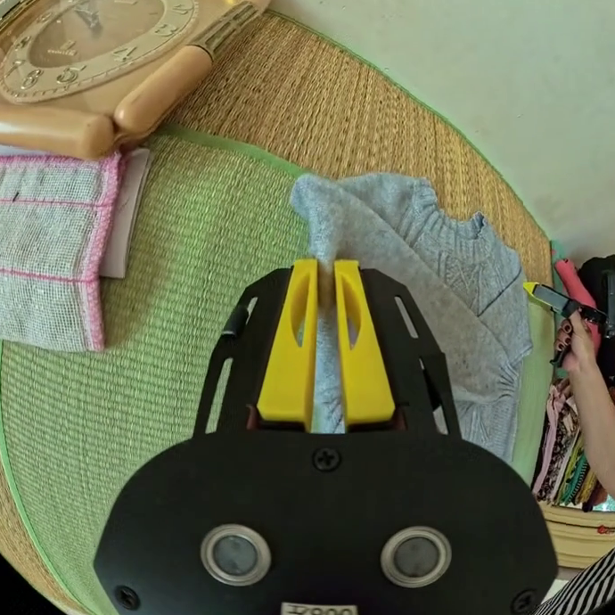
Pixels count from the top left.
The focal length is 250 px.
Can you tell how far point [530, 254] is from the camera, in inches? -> 15.1
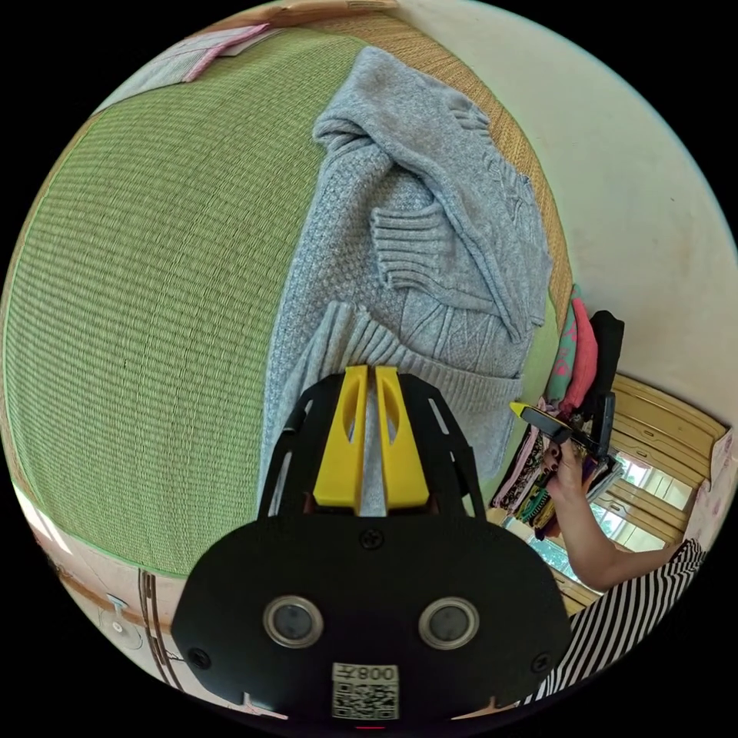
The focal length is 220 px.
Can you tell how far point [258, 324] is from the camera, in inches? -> 4.3
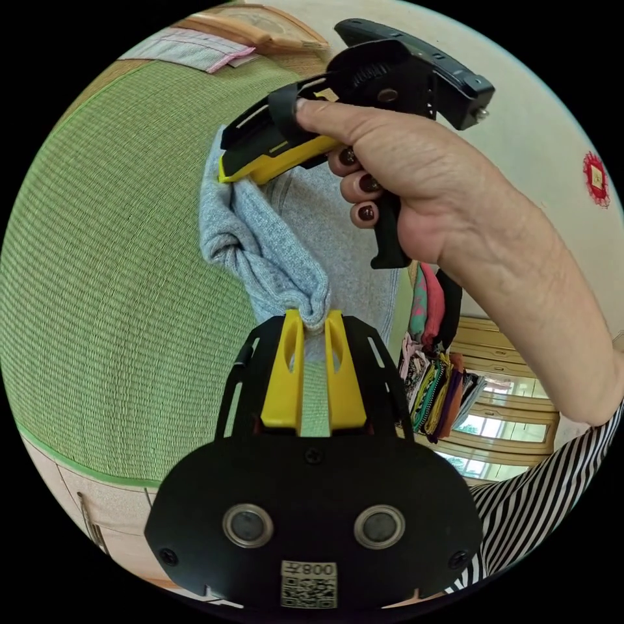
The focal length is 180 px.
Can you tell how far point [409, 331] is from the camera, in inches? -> 26.0
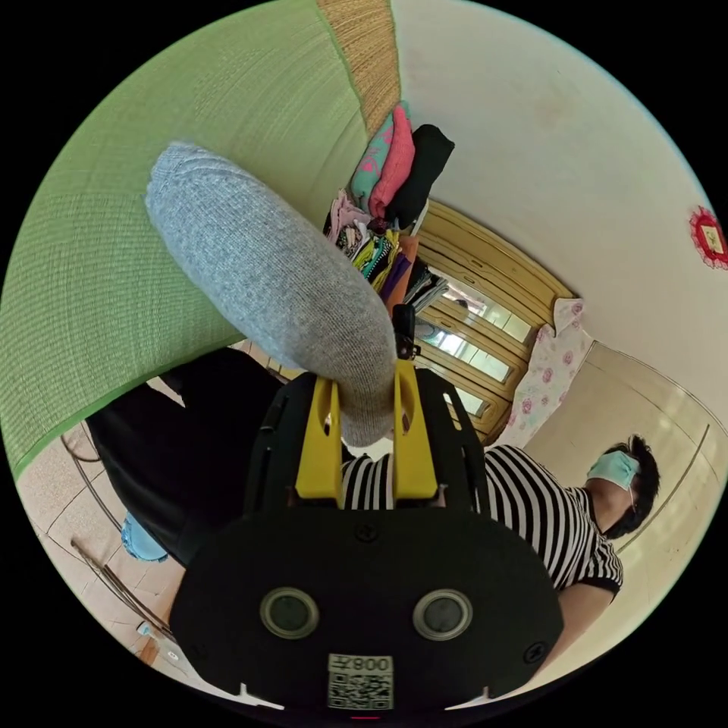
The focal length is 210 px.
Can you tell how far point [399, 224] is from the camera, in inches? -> 23.7
